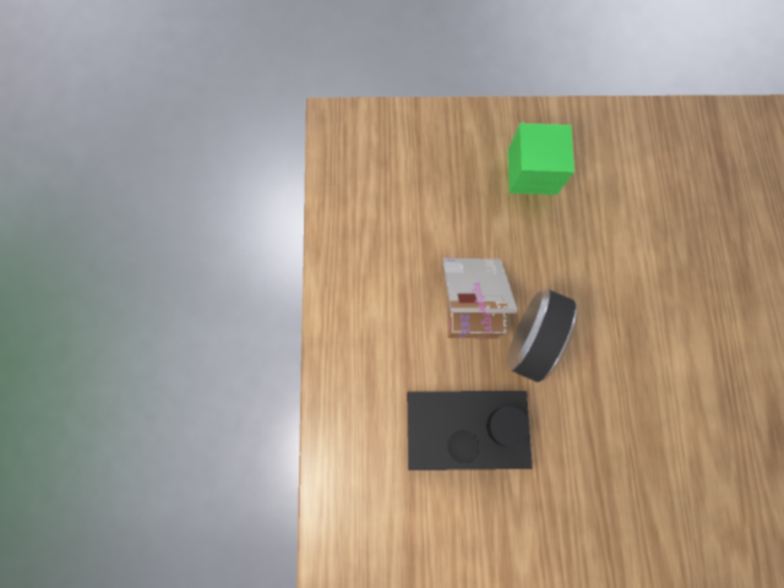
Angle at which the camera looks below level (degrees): 75
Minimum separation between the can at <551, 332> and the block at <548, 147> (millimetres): 122
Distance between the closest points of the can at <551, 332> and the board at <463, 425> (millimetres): 14
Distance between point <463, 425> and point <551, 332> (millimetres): 125
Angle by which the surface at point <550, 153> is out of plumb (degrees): 90
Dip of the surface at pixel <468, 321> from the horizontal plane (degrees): 0
